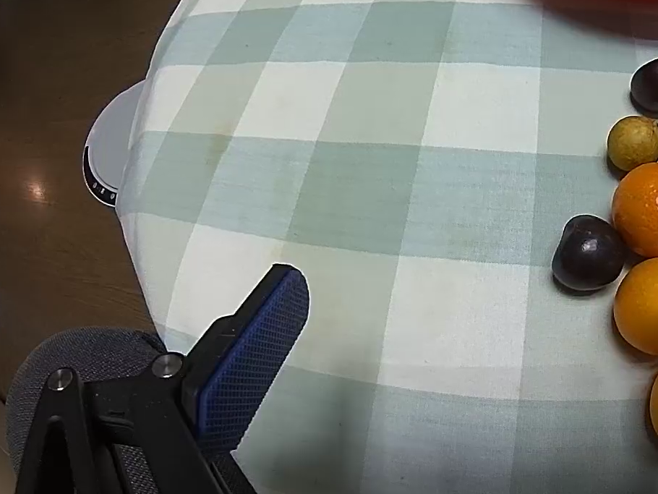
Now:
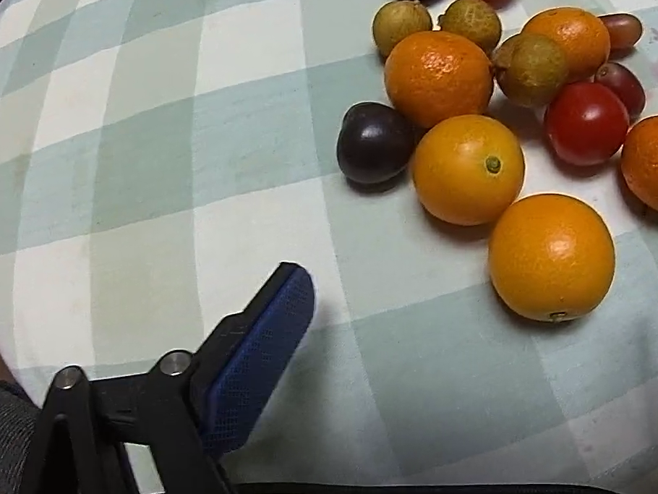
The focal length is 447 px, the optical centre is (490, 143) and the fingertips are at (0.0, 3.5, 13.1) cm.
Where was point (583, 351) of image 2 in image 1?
out of view
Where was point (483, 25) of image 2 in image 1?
out of view
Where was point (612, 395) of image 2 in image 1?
out of view
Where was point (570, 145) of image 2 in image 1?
out of view
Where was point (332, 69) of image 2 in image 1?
[560, 163]
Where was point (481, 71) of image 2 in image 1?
out of view
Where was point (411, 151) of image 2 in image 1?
[620, 273]
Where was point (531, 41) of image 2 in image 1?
out of view
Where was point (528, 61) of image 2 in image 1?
out of view
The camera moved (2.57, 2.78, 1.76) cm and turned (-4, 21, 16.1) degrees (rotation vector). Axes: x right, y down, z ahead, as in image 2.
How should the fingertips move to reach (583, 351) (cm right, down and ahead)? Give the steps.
Match in image 1: out of view, so can't triangulate
Estimated depth ≈ 13.4 cm
Right of the camera ≈ 3.1 cm
Down from the camera ≈ 6.8 cm
From the fingertips = (right, down, depth) - fingertips = (3.1, 6.8, 13.4) - (0.0, 3.5, 13.1) = (3.1, 3.3, 0.3) cm
Between the fingers? no
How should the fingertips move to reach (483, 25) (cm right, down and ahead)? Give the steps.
Match in image 1: out of view, so can't triangulate
Estimated depth ≈ 17.8 cm
Right of the camera = (x - centre x) × depth / focal length = (483 - 490) × 17.8 / 447 = -0.3 cm
Down from the camera = (y - centre y) × depth / focal length = (25 - 143) × 17.8 / 447 = -4.7 cm
From the fingertips = (right, down, depth) - fingertips = (-0.3, -4.7, 17.8) - (0.0, 3.5, 13.1) = (-0.3, -8.2, 4.7) cm
Between the fingers? no
